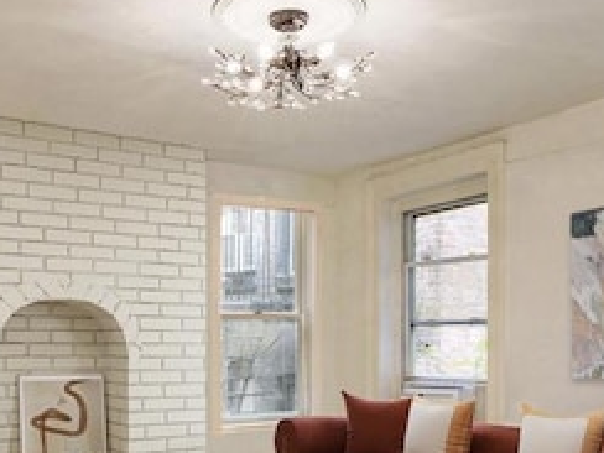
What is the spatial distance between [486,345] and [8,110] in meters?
3.04

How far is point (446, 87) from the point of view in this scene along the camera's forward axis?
169 inches

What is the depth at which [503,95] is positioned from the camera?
14.6ft

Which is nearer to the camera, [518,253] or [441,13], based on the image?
[441,13]

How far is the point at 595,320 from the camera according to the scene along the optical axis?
442cm

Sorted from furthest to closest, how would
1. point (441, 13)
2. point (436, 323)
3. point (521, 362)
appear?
point (436, 323), point (521, 362), point (441, 13)

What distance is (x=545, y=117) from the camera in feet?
15.8

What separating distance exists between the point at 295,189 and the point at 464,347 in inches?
65.2

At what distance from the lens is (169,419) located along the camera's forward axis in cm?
534

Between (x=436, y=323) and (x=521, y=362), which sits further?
(x=436, y=323)

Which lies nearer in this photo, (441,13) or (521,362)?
(441,13)

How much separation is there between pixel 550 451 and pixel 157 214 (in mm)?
2758

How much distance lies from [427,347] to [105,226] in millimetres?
2266

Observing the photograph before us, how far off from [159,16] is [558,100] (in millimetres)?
2207

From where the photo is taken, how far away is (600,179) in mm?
4501

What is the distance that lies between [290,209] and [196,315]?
3.80ft

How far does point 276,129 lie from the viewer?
16.9 ft

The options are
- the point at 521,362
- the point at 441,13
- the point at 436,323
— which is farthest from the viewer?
the point at 436,323

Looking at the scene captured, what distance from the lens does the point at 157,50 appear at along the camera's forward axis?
3.72 metres

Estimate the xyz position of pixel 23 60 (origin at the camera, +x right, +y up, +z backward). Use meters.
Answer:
(-1.21, 0.71, -3.88)

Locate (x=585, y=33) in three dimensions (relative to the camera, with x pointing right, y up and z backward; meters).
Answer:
(1.12, 0.76, -3.55)

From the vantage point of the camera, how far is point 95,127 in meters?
5.12

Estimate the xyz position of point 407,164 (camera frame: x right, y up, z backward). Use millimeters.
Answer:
(695, 399, -5859)
